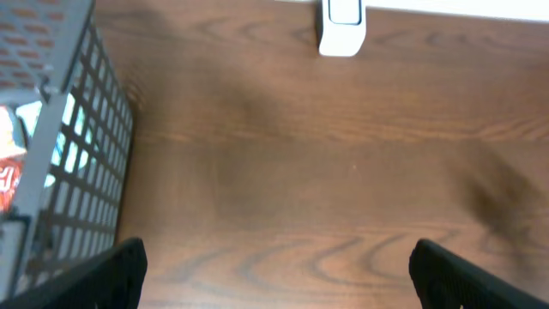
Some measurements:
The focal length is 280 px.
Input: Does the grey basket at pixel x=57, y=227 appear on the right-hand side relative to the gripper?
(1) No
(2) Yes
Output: (1) No
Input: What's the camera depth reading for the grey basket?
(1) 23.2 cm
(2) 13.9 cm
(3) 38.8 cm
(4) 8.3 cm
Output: (1) 23.2 cm
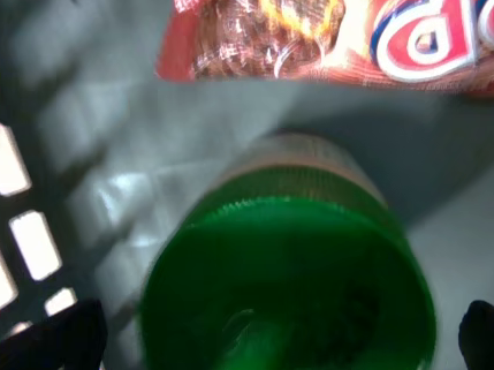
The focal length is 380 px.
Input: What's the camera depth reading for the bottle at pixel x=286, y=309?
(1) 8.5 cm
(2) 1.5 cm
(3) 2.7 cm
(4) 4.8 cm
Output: (1) 8.5 cm
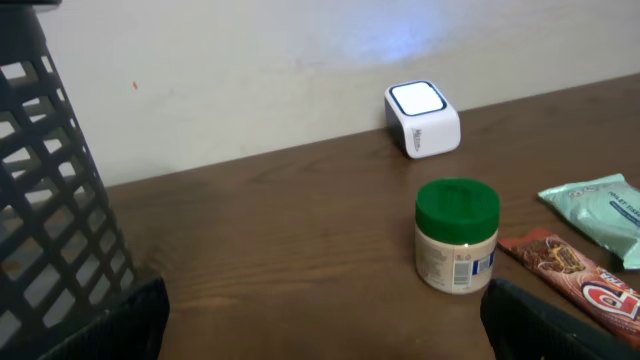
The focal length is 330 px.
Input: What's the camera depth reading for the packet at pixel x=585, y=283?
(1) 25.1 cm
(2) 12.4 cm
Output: (1) 25.1 cm
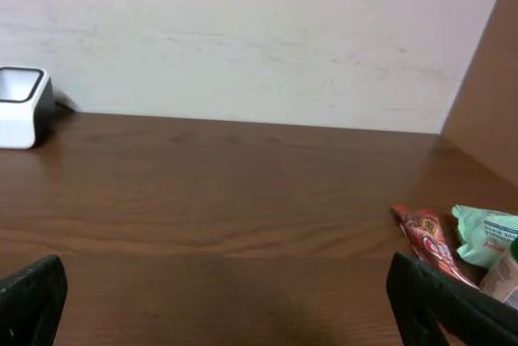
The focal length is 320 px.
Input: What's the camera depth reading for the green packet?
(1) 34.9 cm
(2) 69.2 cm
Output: (1) 34.9 cm
